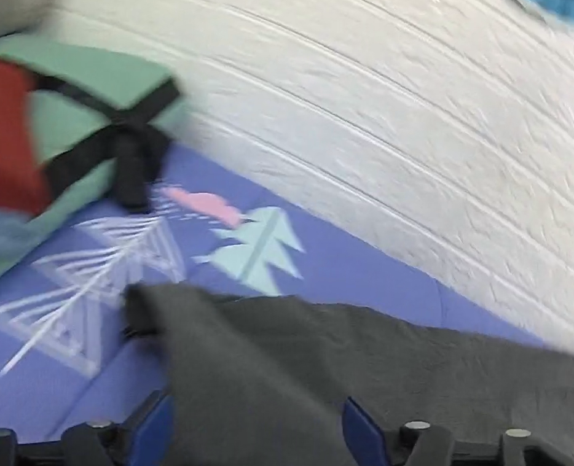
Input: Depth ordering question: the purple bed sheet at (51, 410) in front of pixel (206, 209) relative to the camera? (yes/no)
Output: Yes
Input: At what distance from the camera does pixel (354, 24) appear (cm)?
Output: 51.1 cm
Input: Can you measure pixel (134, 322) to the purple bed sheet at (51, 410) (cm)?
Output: 8.5 cm
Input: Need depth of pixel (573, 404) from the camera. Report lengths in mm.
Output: 439 mm
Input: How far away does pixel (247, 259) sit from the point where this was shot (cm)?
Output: 42.5 cm
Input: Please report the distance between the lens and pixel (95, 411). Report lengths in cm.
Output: 23.8 cm
